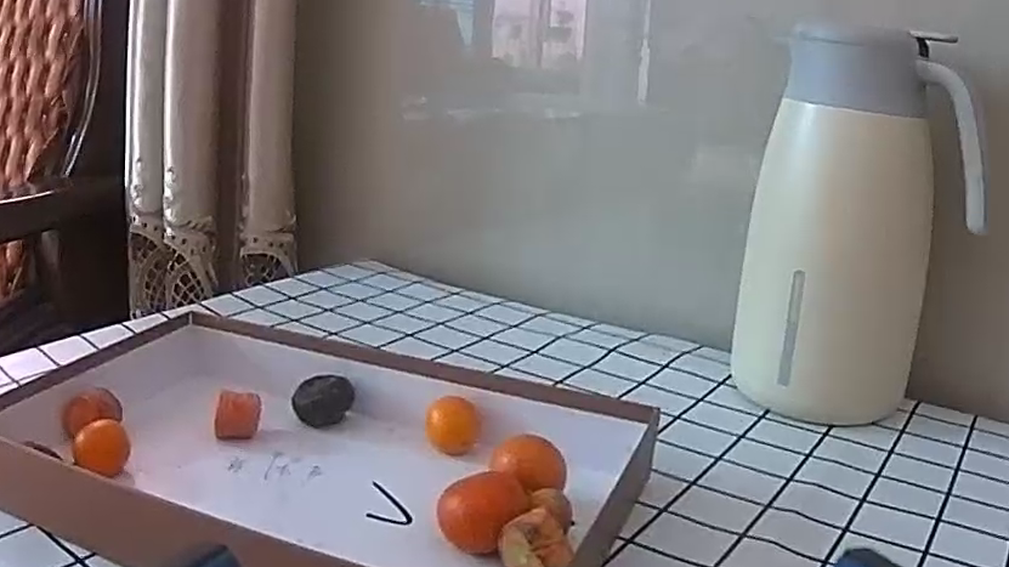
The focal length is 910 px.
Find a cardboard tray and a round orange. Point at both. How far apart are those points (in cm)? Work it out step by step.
Cardboard tray: pixel (328, 525), depth: about 44.7 cm
Round orange: pixel (531, 459), depth: about 46.3 cm
Gap in the image plane: about 10.8 cm
Depth gap = 46.3 - 44.7 = 1.6 cm
Total distance = sqrt(gap in the image plane^2 + depth gap^2) = sqrt(10.8^2 + 1.6^2) = 10.9 cm
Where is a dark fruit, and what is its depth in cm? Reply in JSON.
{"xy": [321, 398], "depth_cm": 54.1}
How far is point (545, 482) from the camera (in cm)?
46.3
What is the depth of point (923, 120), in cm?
56.2
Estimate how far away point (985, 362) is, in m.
0.646
